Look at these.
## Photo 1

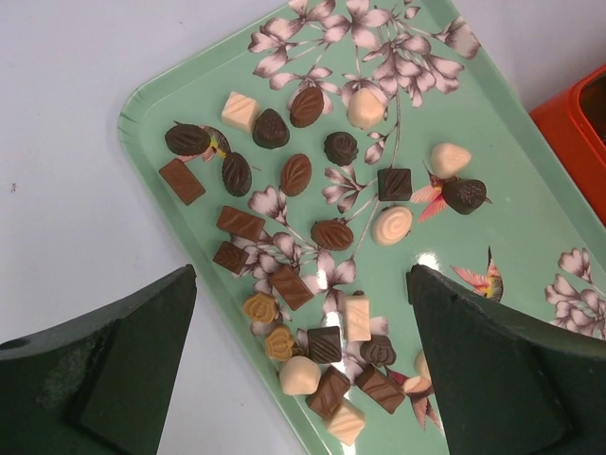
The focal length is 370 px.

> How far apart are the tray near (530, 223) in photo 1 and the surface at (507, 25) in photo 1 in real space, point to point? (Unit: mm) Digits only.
187
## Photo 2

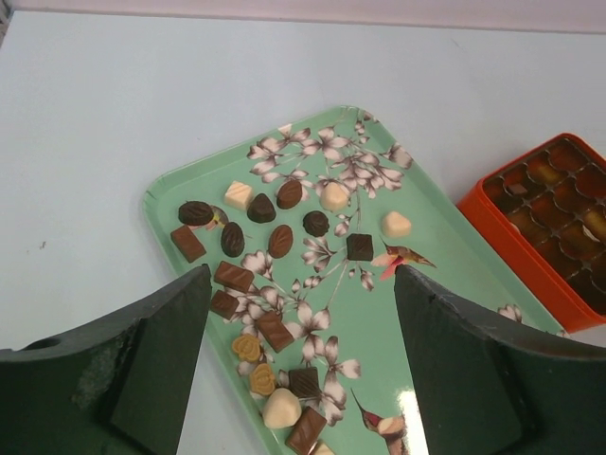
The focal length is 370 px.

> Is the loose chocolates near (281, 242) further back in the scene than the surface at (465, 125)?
no
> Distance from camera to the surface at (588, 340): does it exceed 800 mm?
no
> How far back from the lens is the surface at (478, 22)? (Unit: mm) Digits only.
652
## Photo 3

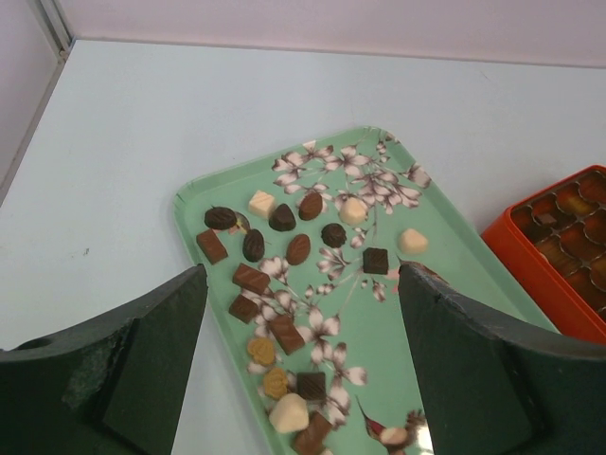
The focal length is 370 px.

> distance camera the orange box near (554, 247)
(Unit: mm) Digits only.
407
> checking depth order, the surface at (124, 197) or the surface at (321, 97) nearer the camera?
surface at (124, 197)
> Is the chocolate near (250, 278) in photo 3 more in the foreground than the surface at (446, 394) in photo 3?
no
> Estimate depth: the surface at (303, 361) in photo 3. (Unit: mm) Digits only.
350
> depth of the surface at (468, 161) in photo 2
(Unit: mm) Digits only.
491
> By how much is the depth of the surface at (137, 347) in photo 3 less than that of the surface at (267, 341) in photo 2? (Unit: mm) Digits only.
253
